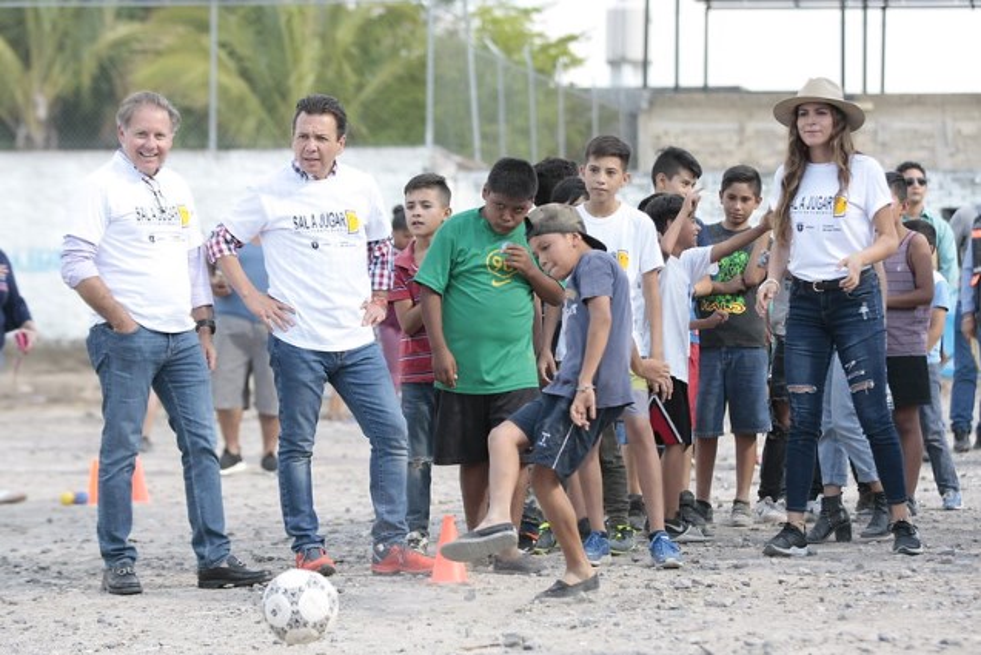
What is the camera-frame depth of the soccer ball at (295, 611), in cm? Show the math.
Opposite edges: (261, 606), (339, 606)
Actual size parallel to the image plane ≈ 27.5 cm
Apparent size = 339 - 261 = 78 px
Focal length ≈ 3790 px
Distance = focal length * actual size / apparent size = 3790 * 27.5 / 78 = 1336.2 cm
